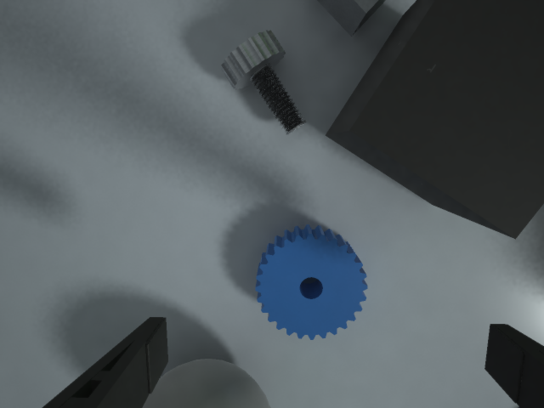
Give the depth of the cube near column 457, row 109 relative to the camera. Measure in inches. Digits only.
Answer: 3.7
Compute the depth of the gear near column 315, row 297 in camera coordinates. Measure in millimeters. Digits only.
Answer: 146
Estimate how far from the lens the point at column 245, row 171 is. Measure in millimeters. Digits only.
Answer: 154
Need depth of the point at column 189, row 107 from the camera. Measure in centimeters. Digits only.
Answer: 15.0
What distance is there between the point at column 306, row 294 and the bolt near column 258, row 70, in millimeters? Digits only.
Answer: 92
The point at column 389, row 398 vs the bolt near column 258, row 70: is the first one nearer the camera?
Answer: no
